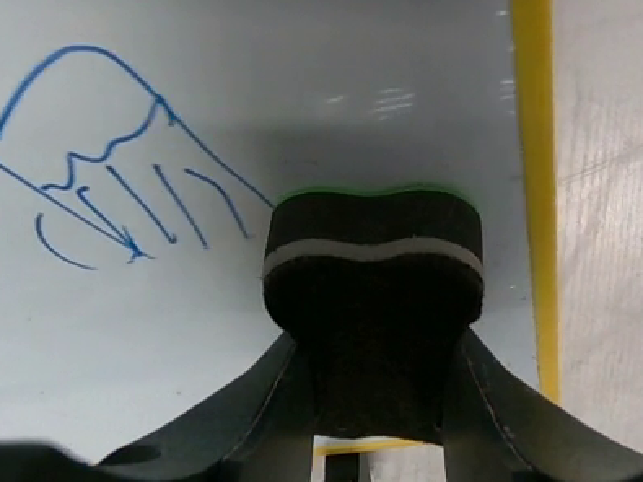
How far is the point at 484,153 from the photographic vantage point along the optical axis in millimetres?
112

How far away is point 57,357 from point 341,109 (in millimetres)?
115

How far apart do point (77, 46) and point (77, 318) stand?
0.267 feet

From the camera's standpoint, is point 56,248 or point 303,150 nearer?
point 303,150

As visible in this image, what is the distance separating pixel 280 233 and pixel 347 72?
3.4 centimetres

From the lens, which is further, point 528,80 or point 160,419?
point 160,419

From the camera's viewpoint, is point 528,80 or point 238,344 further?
point 238,344

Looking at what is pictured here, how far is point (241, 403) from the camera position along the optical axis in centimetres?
9.4

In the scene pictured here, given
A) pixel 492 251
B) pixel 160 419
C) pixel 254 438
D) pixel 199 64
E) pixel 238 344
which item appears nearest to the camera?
pixel 254 438

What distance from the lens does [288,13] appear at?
0.309ft

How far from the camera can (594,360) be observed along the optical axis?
22.1 cm

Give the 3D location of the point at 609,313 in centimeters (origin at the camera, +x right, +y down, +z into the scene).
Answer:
(10.3, 2.6, 21.7)

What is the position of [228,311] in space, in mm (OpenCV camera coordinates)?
(-22, 17, 155)

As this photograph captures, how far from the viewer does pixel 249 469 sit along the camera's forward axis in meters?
0.071

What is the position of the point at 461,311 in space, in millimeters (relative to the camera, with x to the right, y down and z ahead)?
(27, 14, 120)

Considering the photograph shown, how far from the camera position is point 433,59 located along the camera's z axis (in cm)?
9.8

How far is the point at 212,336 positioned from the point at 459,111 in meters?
0.090

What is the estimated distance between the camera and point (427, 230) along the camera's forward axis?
113 mm

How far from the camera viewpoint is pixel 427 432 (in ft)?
0.496

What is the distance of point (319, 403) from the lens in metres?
0.145

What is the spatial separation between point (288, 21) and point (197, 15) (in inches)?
0.51

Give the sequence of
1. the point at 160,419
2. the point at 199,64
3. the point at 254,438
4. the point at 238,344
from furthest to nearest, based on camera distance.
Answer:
the point at 160,419
the point at 238,344
the point at 199,64
the point at 254,438
